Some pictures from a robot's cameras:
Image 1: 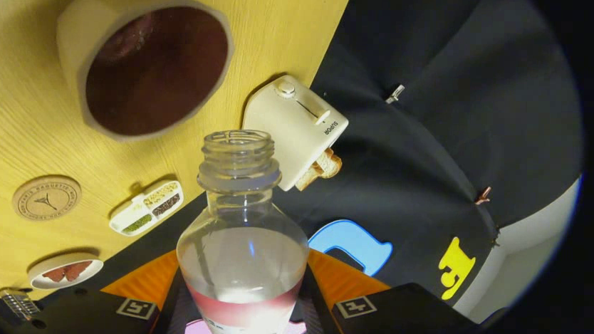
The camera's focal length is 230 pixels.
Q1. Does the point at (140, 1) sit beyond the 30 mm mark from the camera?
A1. yes

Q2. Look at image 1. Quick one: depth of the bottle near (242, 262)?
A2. 87 mm or so.

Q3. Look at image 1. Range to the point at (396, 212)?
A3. 798 mm.

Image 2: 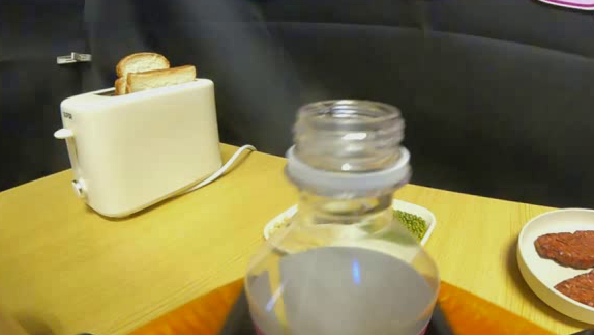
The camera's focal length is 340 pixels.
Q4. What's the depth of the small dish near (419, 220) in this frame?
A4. Approximately 356 mm.

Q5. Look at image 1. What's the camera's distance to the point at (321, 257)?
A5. It's 126 mm away.

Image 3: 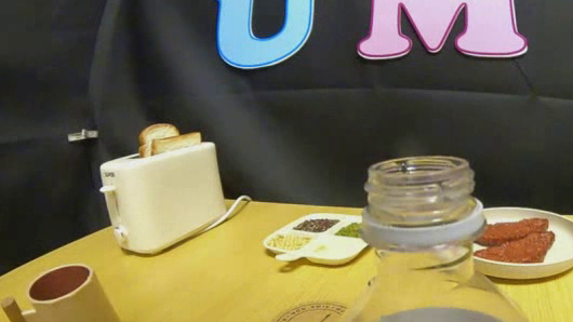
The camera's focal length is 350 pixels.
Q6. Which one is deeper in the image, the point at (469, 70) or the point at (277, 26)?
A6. The point at (277, 26) is further.

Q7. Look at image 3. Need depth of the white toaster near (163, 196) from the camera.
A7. That's 563 mm.

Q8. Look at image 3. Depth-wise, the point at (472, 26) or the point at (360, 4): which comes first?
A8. The point at (472, 26) is closer.

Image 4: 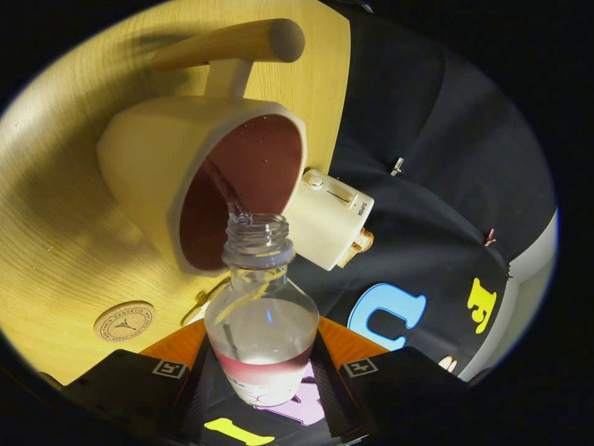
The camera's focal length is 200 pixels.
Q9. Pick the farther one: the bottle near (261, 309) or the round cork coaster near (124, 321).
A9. Farther: the round cork coaster

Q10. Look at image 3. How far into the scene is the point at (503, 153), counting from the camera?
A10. Maybe 586 mm.

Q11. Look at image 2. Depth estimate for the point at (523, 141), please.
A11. 435 mm, roughly.

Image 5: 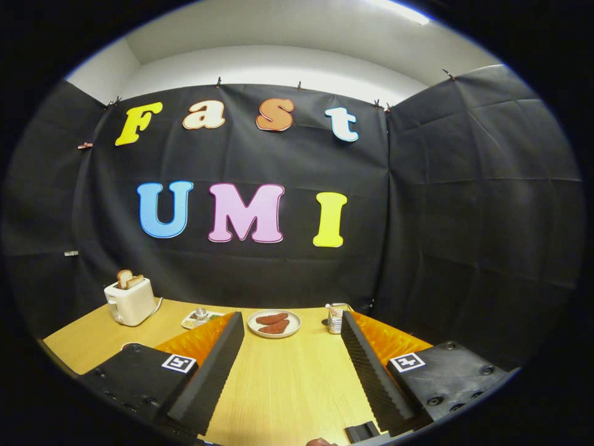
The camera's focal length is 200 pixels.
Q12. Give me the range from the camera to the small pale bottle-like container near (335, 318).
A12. Around 608 mm.

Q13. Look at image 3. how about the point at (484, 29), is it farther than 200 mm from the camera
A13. yes

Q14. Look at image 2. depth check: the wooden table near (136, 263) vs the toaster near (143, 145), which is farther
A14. That would be the toaster.

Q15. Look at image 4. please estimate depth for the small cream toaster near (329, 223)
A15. Around 353 mm.

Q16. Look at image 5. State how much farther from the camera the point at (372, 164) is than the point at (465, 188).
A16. Around 436 mm deeper.

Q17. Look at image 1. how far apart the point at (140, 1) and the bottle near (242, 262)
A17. Roughly 126 mm in a straight line.

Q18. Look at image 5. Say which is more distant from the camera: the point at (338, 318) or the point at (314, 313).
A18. The point at (314, 313), it's more distant.

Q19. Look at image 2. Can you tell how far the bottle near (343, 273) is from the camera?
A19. It's about 89 mm away.

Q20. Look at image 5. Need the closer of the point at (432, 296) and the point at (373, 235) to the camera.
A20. The point at (432, 296), by the look of it.

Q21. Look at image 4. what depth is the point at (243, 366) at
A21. I'd estimate 79 mm.

